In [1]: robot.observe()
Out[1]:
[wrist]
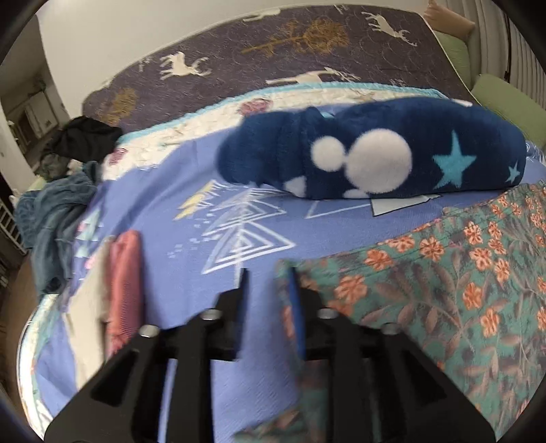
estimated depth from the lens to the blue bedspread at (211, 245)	20.7 centimetres
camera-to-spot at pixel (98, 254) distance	24.4 centimetres
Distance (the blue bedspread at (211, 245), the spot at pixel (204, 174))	22.7 centimetres
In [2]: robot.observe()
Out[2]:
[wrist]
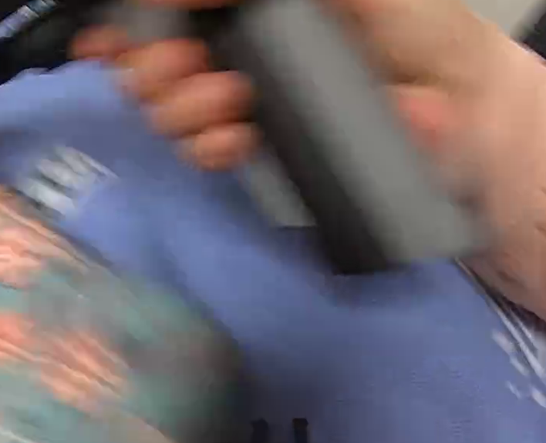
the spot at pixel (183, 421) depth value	11.2 centimetres
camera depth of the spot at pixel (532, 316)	17.9 centimetres
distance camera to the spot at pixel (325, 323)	15.5 centimetres
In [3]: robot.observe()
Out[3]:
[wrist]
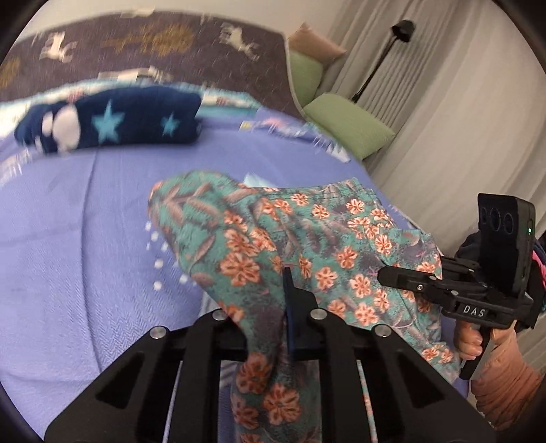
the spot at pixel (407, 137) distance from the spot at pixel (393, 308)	121.2 centimetres
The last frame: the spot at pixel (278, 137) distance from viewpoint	40.4 centimetres
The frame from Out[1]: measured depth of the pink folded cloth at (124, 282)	19.2 centimetres
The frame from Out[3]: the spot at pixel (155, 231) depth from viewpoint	15.8 centimetres
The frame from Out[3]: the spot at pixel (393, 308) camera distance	16.1 centimetres
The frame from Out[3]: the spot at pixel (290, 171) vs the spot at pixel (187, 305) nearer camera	the spot at pixel (187, 305)
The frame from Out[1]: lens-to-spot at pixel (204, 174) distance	38.9 centimetres
